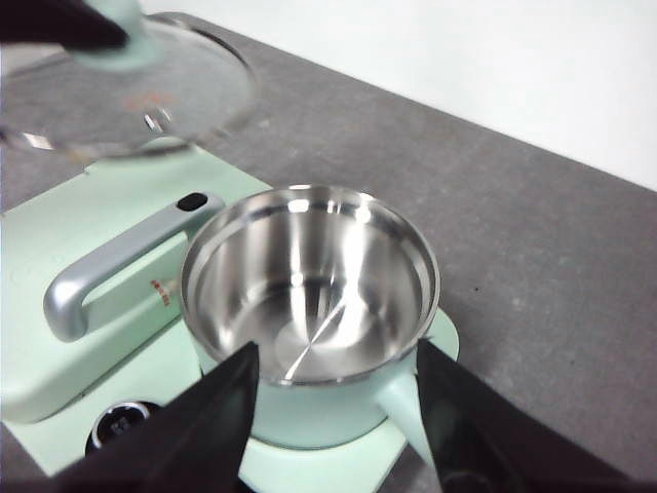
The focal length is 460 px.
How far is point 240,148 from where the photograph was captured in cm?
61.6

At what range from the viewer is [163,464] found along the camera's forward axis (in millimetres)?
70

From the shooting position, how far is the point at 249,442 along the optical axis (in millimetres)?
291

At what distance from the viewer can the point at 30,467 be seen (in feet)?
1.061

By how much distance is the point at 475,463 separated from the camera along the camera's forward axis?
0.083 meters

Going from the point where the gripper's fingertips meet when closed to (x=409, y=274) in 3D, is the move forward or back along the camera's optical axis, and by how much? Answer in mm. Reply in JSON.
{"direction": "forward", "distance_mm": 186}

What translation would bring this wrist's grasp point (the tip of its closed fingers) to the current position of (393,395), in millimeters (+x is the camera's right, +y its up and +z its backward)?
(30, -52, -129)

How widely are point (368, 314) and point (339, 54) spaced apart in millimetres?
571

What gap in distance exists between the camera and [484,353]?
1.344ft

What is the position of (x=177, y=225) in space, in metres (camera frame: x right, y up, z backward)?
(-0.112, 0.014, -0.326)

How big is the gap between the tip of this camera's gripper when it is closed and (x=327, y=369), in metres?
0.220

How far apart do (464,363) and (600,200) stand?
0.311 meters

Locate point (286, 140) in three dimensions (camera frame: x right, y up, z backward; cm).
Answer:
(-6.8, 14.4, -63.5)

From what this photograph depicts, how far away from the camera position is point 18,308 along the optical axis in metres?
0.312

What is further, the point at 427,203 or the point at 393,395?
the point at 427,203

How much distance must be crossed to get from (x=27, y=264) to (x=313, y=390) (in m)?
0.246

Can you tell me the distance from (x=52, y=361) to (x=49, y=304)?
3.6cm

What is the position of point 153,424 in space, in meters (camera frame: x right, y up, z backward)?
(-0.032, -0.031, -0.081)

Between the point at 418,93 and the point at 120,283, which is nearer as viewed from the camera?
the point at 120,283

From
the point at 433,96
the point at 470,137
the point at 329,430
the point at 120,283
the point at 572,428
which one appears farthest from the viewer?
the point at 433,96

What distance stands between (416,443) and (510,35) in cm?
54.6

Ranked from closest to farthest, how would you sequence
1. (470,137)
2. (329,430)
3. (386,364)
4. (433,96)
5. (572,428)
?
(386,364) → (329,430) → (572,428) → (470,137) → (433,96)

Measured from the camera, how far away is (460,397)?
89 mm

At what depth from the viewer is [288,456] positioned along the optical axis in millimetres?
286

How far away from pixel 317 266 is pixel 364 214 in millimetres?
61

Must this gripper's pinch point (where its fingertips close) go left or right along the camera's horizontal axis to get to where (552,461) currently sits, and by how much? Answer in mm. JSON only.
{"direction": "right", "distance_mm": 31}

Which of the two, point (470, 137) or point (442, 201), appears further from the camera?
point (470, 137)
